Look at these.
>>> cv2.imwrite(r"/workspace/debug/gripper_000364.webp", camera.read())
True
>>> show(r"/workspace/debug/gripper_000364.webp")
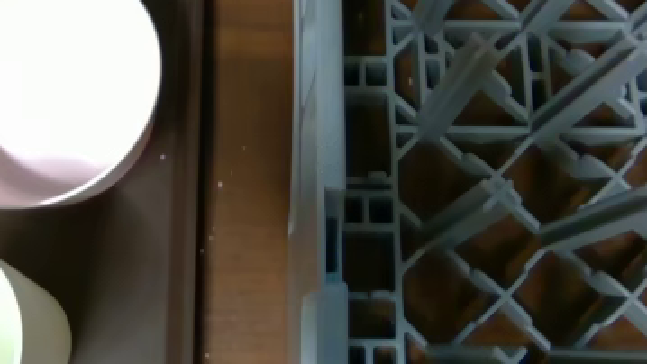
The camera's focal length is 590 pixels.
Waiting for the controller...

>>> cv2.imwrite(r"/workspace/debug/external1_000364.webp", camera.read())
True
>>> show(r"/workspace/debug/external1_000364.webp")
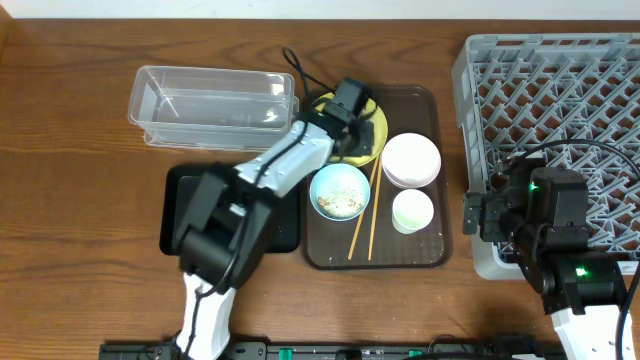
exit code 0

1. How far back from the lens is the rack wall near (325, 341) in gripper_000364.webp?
0.170 m.
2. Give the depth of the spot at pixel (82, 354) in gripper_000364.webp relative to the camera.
0.252 m.
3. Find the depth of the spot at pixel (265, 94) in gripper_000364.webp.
0.296 m.
